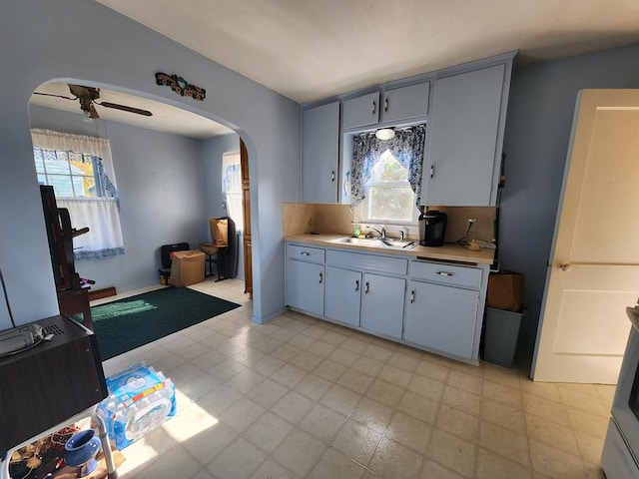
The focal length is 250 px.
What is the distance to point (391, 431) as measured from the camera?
4.93 feet

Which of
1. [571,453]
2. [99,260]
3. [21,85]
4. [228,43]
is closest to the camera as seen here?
[21,85]

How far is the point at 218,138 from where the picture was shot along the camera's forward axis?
14.1 ft

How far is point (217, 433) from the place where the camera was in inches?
58.4

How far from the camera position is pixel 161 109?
3006 mm

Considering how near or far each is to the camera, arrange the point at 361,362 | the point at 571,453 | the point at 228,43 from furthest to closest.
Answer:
the point at 361,362 → the point at 228,43 → the point at 571,453

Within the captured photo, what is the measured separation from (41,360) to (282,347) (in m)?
1.64

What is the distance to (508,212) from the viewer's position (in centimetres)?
224

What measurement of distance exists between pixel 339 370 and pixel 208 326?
1527 mm

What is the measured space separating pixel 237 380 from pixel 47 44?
2.24m

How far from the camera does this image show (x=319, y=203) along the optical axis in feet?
9.53

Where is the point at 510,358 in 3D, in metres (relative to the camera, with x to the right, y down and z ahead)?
(1.52, 0.95, 2.02)

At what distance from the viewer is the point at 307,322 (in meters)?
2.82

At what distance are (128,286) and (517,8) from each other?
5026 millimetres

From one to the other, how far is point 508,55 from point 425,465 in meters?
2.67

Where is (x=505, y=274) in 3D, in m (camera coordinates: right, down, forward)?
(1.46, 0.28, 1.99)

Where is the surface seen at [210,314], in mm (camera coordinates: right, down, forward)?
(-1295, 893, 3006)

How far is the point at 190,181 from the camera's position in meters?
4.49

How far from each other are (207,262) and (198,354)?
106 inches

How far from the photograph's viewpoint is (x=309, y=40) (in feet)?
5.70

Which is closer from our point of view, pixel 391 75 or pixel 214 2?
pixel 214 2

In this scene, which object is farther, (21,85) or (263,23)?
(263,23)
